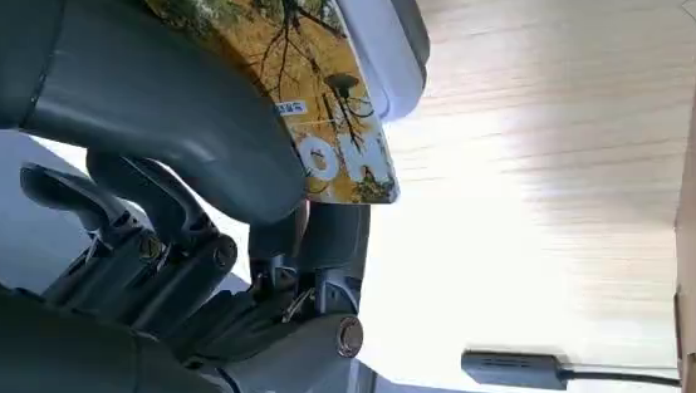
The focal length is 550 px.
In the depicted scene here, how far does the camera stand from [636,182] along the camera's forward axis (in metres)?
0.196

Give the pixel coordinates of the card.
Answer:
(280, 35)

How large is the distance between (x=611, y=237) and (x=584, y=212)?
2.5cm

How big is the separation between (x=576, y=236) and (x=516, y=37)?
122mm

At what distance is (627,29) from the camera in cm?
13.8

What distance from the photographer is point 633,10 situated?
13.3cm

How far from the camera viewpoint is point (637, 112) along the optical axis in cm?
16.4

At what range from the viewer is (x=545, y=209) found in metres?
0.223

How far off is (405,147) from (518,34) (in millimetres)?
66

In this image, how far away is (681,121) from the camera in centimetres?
16.5

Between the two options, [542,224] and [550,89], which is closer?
[550,89]

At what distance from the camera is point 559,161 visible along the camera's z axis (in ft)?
0.632

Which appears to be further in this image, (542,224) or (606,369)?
(606,369)

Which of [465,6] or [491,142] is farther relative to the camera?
[491,142]

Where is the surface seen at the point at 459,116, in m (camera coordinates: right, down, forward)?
(0.035, -0.026, 0.179)

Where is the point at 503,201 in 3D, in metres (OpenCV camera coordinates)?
(0.062, 0.002, 0.224)

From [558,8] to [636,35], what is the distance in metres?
0.021

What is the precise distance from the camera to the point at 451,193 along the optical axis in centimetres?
22.6
